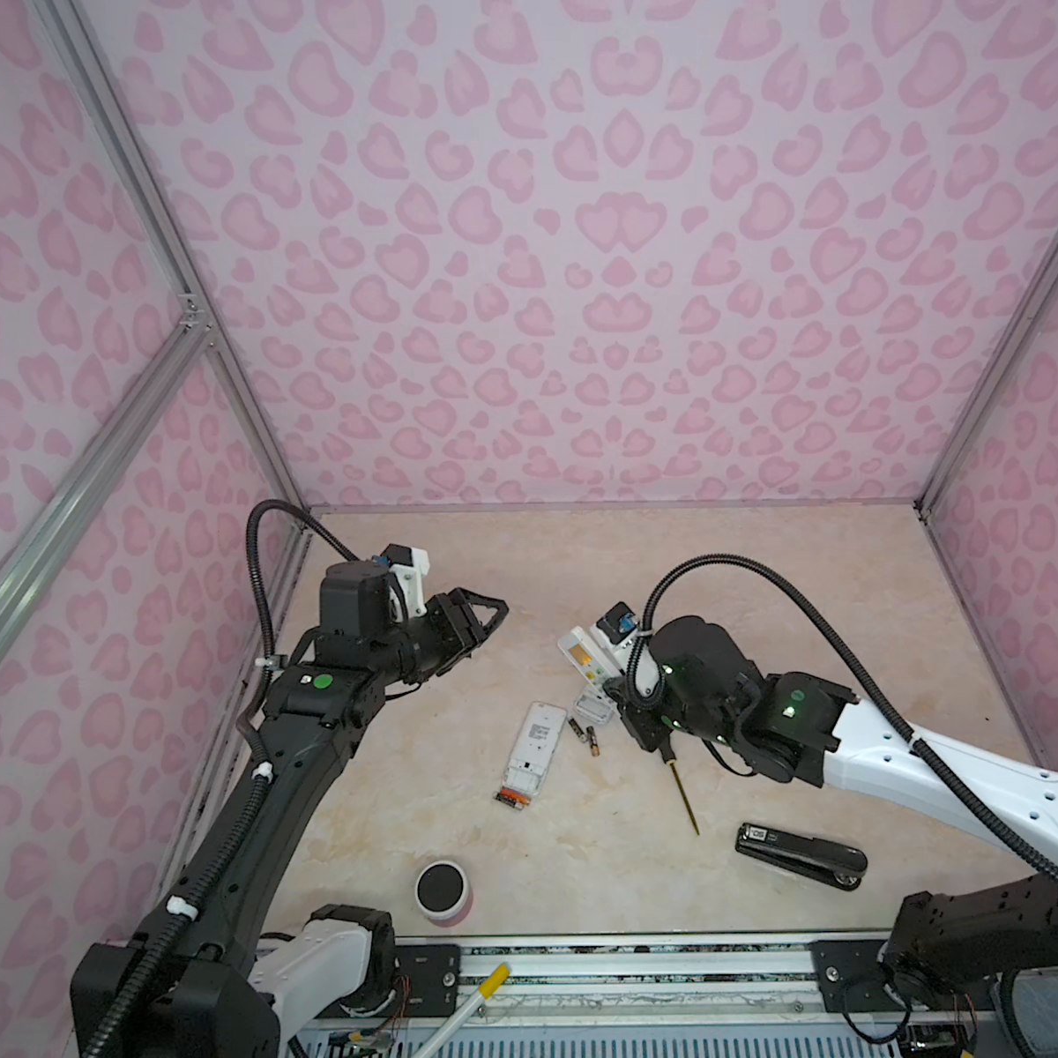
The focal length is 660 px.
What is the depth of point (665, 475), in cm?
121.7
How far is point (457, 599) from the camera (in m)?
0.705
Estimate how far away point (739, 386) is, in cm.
108.0
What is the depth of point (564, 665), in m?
0.783
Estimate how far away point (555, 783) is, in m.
0.900
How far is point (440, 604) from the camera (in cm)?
68.1
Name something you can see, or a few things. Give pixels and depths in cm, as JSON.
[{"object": "white remote control", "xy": [540, 733], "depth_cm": 92.7}, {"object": "pink black tape roll", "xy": [443, 891], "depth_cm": 76.6}, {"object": "black stapler", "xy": [840, 866], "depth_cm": 79.4}]
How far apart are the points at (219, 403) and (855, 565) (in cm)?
107.9
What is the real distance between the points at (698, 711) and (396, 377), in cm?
74.2
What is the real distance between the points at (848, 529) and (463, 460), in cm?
71.1
